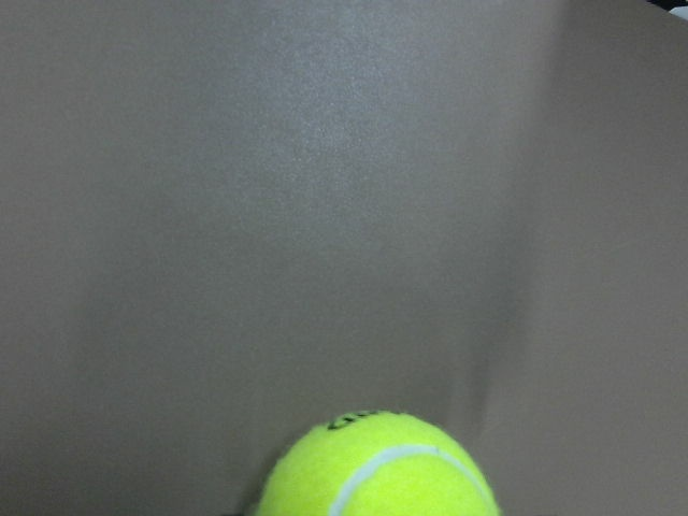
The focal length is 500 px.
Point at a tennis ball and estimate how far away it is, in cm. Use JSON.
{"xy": [376, 462], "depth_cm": 12.8}
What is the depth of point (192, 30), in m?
0.177
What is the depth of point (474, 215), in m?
0.197
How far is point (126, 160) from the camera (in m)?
0.168
